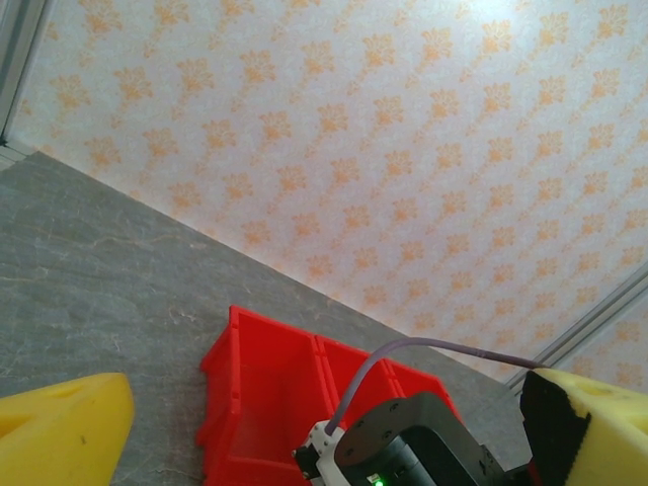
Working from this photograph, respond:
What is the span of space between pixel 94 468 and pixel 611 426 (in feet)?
0.321

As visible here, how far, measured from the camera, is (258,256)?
2.468 feet

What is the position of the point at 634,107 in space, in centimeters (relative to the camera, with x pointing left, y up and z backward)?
(-56.4, 24.4, -70.6)

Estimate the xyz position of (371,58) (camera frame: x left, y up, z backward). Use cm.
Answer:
(-8.2, 29.2, -62.3)

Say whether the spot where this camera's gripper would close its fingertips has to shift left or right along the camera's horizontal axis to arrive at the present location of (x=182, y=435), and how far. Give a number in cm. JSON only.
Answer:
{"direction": "left", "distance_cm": 13.5}

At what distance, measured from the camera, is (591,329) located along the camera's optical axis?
915mm

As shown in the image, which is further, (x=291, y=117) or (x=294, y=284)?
(x=294, y=284)

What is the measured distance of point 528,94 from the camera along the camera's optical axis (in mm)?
676

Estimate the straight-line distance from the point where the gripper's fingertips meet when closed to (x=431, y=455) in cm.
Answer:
15.0

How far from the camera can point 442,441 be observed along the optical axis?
8.10 inches

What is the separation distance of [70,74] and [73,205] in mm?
201

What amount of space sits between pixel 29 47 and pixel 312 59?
399 mm

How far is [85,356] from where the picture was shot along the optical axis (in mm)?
391

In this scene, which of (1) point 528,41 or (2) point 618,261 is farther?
(2) point 618,261

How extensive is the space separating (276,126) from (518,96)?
1.366 feet

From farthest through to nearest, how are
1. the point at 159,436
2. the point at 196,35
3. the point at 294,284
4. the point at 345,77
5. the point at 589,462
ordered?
the point at 294,284 > the point at 345,77 > the point at 196,35 > the point at 159,436 > the point at 589,462

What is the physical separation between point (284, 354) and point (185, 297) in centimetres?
16.0

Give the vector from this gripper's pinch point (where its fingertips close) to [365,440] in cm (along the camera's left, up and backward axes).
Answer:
(-2.6, -8.0, -13.6)

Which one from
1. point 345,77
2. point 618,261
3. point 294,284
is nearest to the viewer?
point 345,77

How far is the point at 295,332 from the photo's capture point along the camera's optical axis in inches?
19.31

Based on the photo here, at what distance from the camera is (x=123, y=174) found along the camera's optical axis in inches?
26.18

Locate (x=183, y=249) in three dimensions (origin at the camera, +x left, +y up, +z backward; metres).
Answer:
(0.214, -0.009, -0.631)

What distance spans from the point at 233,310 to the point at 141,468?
0.173 meters

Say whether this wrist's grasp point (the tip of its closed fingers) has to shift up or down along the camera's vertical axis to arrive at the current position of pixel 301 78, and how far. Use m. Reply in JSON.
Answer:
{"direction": "up", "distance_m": 0.296}

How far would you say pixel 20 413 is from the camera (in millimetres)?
73

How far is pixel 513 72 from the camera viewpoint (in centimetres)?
65.6

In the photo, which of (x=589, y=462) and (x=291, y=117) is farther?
(x=291, y=117)
